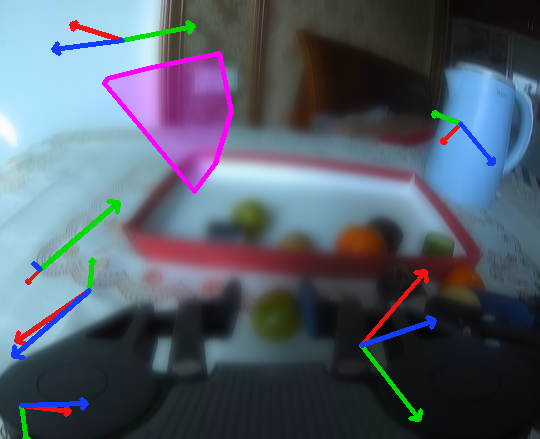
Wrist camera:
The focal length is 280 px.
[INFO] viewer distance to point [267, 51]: 103 cm
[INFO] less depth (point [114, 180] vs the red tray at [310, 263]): the red tray at [310, 263]
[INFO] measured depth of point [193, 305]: 9 cm
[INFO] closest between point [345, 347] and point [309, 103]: point [345, 347]
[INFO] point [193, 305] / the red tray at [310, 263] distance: 13 cm
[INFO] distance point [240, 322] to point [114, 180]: 30 cm
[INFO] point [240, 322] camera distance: 18 cm
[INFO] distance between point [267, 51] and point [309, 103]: 30 cm
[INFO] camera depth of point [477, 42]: 218 cm
